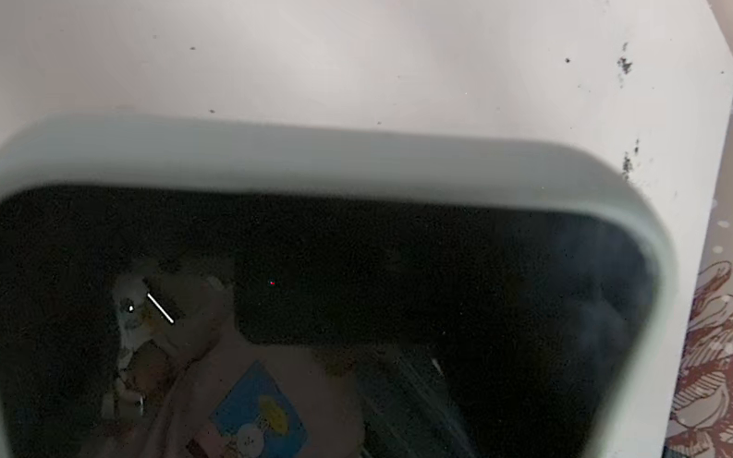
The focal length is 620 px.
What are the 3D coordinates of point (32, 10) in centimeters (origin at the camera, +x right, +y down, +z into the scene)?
(-10.2, -6.2, 17.1)

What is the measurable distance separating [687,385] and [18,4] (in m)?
0.85

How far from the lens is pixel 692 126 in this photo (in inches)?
27.40

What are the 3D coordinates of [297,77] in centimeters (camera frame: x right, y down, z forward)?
(-3.1, -6.2, 26.0)

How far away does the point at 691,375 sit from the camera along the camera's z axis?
2.750 ft

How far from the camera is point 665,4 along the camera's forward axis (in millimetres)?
585

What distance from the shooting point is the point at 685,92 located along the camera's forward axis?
66.7 centimetres

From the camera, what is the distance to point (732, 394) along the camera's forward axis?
809mm

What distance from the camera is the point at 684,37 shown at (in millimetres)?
637

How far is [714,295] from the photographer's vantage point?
0.84 m

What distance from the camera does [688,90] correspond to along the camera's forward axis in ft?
2.21

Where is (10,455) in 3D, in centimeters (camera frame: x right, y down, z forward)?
(-4.5, 2.6, 7.7)

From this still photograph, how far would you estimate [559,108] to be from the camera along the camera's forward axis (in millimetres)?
455
